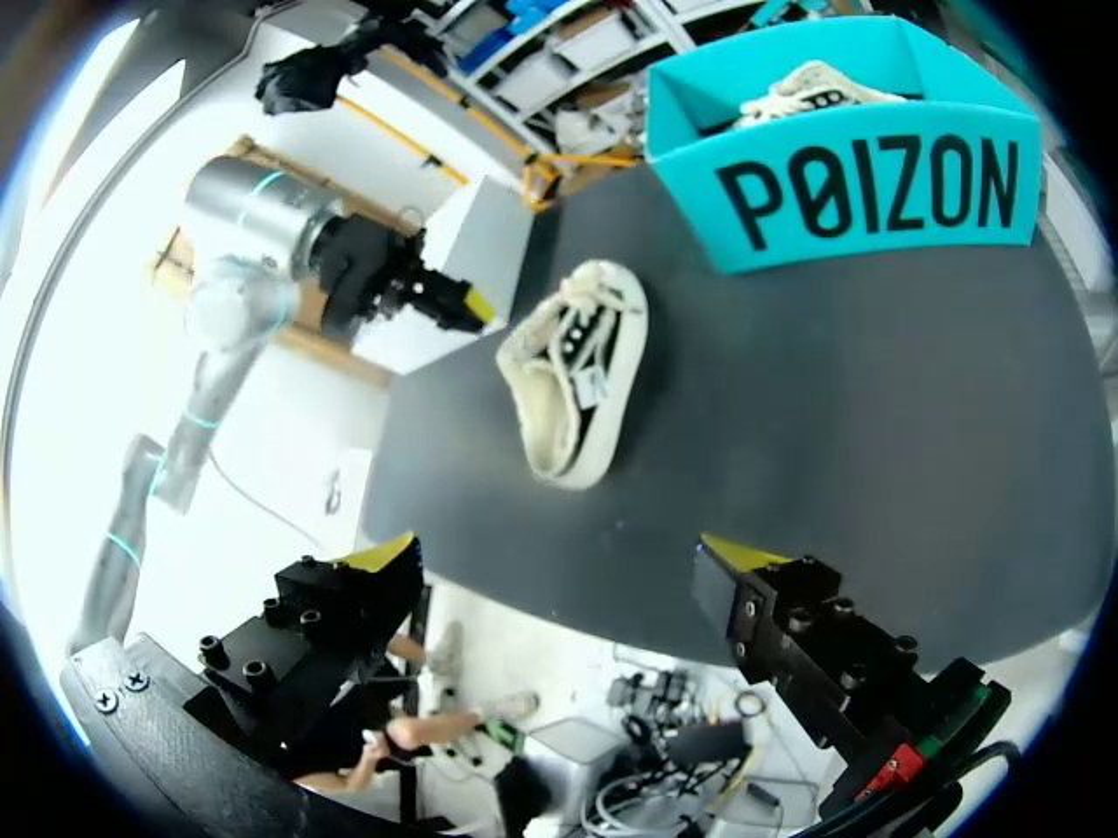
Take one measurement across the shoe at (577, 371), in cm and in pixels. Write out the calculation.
Physical size ≈ 13.5 cm
Edges: (499, 350), (631, 387)
Apparent size = √((631 - 499)² + (387 - 350)²) = 137 px
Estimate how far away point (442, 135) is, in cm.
167.0
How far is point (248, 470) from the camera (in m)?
1.103
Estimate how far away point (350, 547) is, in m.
1.072
